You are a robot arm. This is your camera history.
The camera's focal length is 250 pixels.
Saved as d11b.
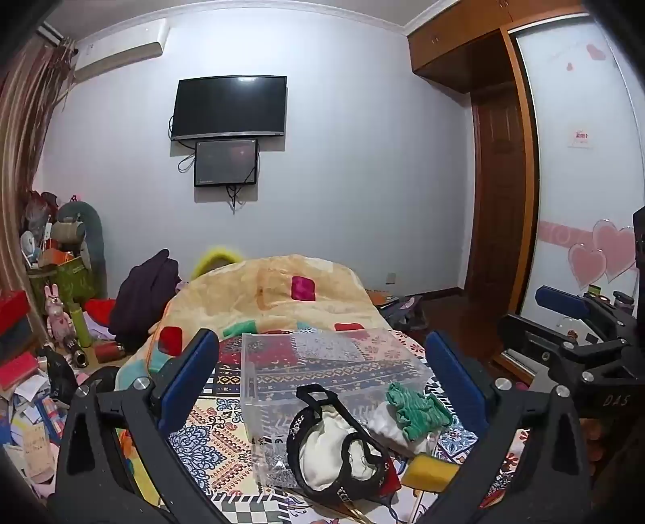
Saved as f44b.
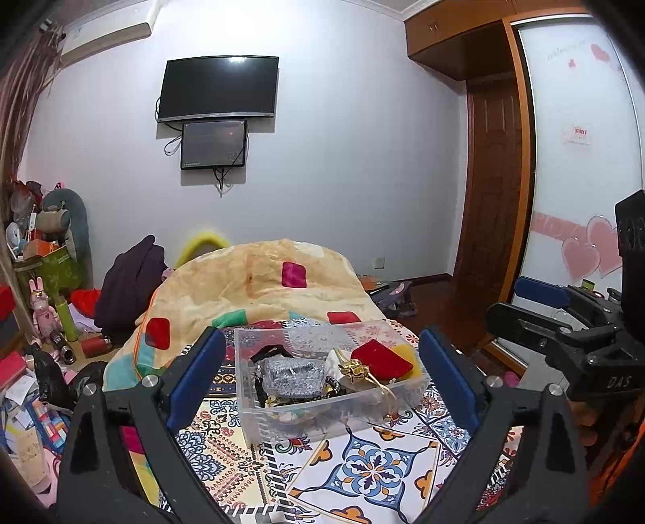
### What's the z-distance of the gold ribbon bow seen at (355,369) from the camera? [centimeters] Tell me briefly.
27.6 cm from the camera.

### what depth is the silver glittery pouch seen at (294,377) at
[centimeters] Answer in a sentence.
It's about 26.8 cm away.

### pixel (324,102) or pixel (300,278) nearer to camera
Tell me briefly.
Pixel (300,278), I think.

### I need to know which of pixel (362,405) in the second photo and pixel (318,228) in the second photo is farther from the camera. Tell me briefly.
Probably pixel (318,228) in the second photo.

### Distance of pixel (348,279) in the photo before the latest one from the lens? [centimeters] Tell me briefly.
Maybe 95.4 cm.

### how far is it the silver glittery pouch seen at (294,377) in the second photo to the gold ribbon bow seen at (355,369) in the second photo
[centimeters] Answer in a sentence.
My estimate is 7.3 cm.

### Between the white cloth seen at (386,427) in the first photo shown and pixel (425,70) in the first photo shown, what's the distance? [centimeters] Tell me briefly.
233.4 cm or so.

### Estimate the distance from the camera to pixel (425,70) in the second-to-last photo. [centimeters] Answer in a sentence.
The camera is 149.6 cm from pixel (425,70) in the second-to-last photo.

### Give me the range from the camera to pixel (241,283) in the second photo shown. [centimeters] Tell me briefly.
73.8 cm or so.

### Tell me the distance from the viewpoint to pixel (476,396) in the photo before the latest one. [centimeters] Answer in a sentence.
It's about 6.3 cm away.

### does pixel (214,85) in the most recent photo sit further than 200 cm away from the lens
Nope

